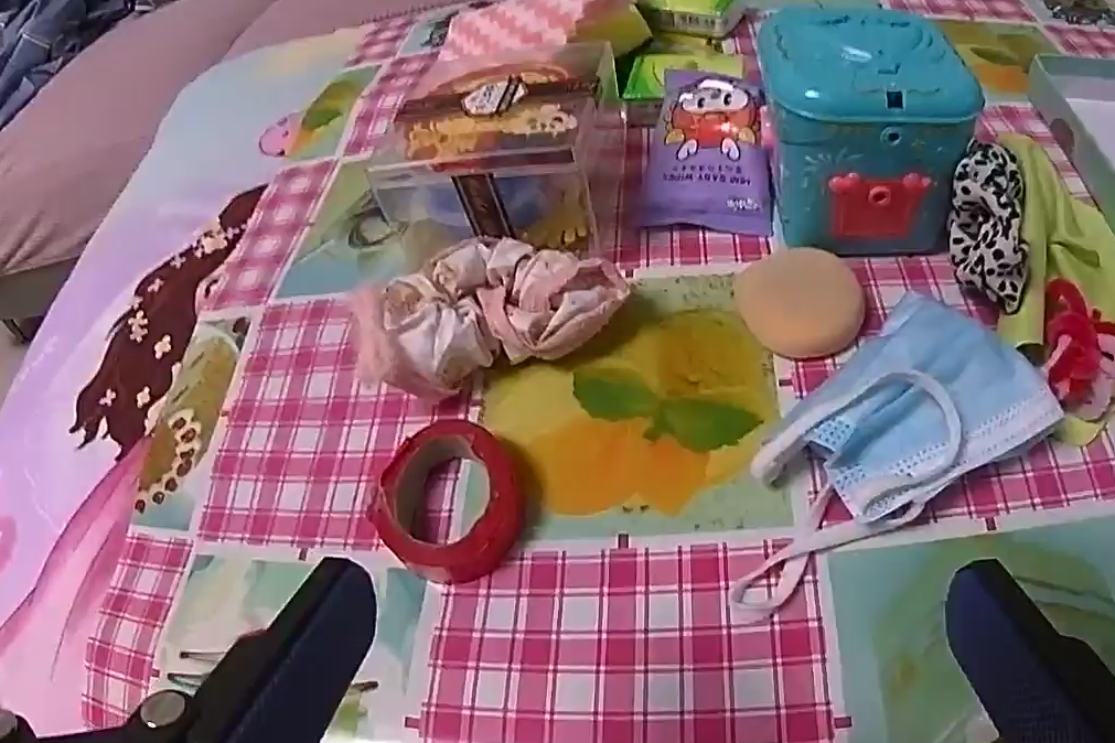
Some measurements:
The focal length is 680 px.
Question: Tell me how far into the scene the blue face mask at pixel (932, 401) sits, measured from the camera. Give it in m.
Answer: roughly 0.208 m

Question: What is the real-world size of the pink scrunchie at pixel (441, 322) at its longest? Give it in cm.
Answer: roughly 9.8 cm

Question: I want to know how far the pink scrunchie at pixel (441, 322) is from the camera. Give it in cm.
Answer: roughly 23.9 cm

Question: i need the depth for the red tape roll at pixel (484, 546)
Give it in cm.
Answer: roughly 20.3 cm

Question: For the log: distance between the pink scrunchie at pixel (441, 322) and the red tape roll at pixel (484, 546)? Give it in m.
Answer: roughly 0.085 m

